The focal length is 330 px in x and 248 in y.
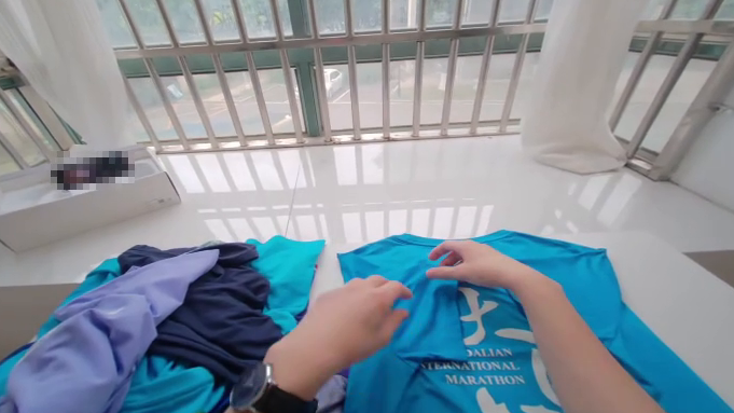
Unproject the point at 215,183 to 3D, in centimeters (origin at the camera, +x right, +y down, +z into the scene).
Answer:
(-62.3, -12.2, 131.7)

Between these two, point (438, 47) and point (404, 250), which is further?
point (438, 47)

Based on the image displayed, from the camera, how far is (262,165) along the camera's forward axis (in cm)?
123.3

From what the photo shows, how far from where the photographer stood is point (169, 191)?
82.5 cm

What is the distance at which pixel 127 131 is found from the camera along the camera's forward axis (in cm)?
99.4

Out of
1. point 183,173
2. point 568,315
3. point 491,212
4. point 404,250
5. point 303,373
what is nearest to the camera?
point 303,373

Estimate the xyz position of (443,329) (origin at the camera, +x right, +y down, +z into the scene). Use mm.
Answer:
(89, 191, 434)

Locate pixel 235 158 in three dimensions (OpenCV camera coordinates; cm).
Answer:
(-49.9, -24.0, 120.3)

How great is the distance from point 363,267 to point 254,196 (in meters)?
1.019

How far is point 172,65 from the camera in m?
0.889

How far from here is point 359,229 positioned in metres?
1.554

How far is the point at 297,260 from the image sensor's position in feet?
1.735

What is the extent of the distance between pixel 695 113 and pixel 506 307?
740mm

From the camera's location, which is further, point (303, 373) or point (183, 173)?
point (183, 173)

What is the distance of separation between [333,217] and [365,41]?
933 millimetres

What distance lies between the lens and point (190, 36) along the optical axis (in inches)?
32.66

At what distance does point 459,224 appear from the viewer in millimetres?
1566

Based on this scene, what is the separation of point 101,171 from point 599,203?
1456 millimetres

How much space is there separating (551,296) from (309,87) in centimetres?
98.6

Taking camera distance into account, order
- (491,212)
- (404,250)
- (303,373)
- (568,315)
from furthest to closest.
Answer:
(491,212)
(404,250)
(568,315)
(303,373)

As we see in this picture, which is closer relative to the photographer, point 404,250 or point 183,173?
point 404,250

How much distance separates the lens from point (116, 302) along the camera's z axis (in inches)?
14.76

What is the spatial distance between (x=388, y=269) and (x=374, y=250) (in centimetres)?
5.1
